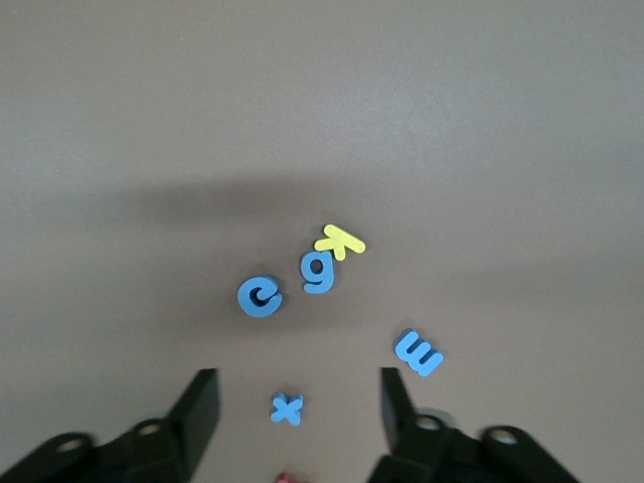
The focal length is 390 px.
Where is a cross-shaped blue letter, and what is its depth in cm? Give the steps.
Pixel: (285, 408)
Edge pixels: (274, 407), (299, 410)
Span in pixels = √((299 - 274)² + (410 - 407)²) = 25 px
Physical span ≈ 2.0 cm
Distance = focal length × physical span / span in pixels = 390 × 2.0 / 25 = 31.2 cm
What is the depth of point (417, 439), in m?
0.105
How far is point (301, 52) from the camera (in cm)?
26.1
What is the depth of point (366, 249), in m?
0.290
